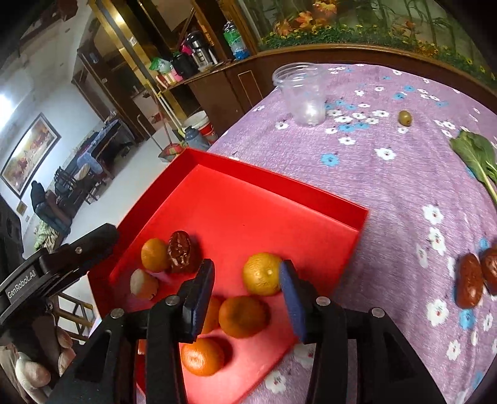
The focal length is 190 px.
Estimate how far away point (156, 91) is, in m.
1.473
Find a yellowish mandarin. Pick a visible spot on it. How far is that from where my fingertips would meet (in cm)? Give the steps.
Where the fingertips would meet: at (247, 266), depth: about 12.9 cm
Yellowish mandarin: at (262, 273), depth: about 13.0 cm
Forward = object depth - fingertip depth = 13.0 - 12.9 = 0.1 cm
Right of the fingertips: about 1.1 cm
Down from the fingertips: about 0.6 cm
Straight-line distance = sqrt(forward^2 + right^2 + down^2) = sqrt(0.1^2 + 1.1^2 + 0.6^2) = 1.3 cm
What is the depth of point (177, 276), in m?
0.180
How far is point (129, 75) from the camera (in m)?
2.841
